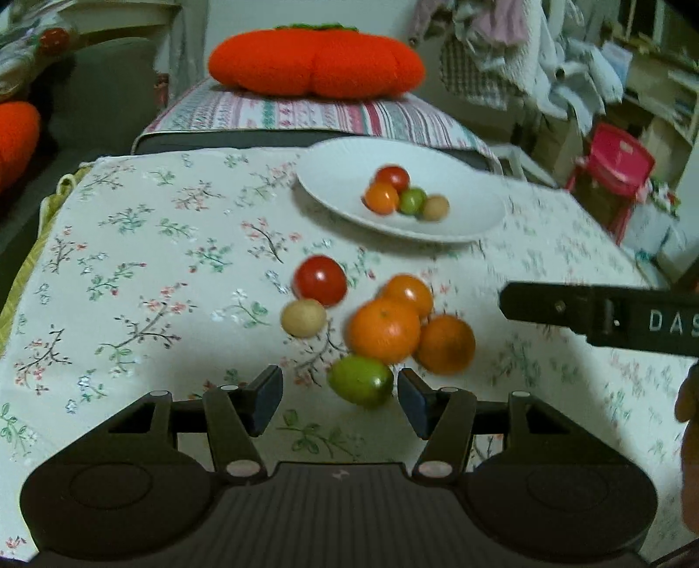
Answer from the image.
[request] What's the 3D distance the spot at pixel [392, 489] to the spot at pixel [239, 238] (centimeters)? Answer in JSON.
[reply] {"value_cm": 23.7}
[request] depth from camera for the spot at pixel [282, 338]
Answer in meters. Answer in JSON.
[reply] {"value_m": 0.198}
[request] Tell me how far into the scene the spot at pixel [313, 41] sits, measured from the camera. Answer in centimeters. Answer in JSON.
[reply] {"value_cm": 34.7}
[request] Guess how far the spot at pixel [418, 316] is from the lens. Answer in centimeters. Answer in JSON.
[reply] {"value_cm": 19.2}
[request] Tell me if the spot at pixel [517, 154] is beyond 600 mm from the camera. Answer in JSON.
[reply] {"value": true}
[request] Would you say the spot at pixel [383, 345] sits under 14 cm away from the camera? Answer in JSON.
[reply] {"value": false}
